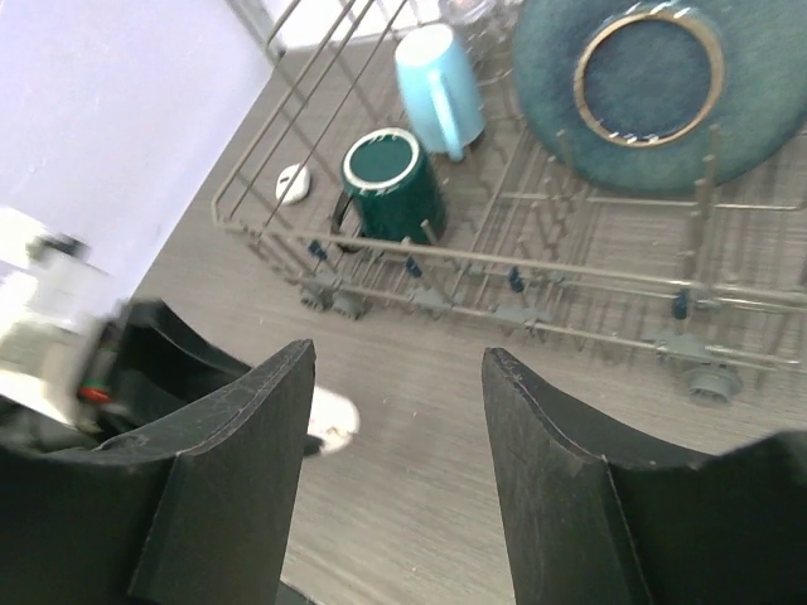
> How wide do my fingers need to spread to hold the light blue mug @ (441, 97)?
7.5 cm
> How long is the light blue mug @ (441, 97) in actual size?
13.2 cm
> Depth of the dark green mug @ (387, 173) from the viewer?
43.1 cm
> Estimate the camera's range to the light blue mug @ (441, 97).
46.5 cm
